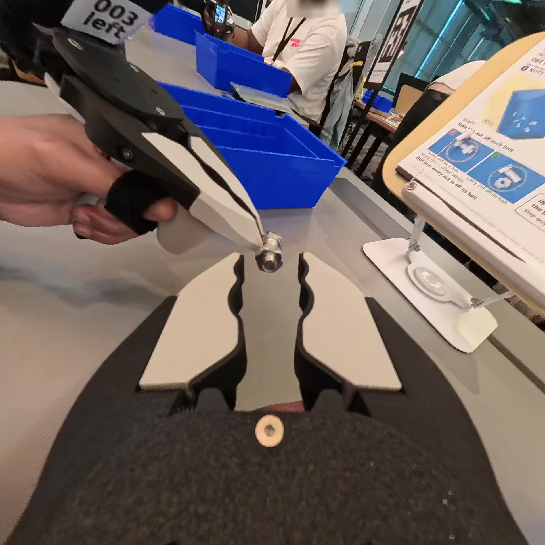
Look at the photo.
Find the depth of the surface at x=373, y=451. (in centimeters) Its depth is about 4.6 cm.
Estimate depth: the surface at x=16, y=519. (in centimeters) The surface at x=16, y=519 sits about 12.2 cm away.
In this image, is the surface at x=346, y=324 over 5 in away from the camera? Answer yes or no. no
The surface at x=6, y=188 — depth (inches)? Roughly 5.4 in from the viewpoint.
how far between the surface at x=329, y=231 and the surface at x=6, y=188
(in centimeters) About 39.3 cm apart.
